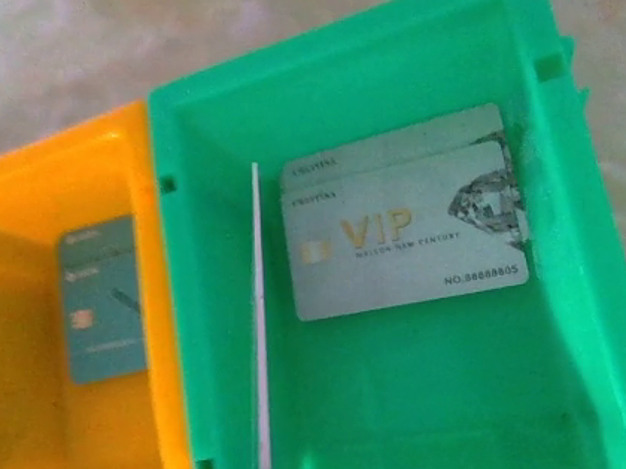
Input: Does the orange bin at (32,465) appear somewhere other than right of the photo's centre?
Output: Yes.
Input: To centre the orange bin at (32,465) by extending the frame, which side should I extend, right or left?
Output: Left.
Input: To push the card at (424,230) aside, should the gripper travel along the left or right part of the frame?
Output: Right.
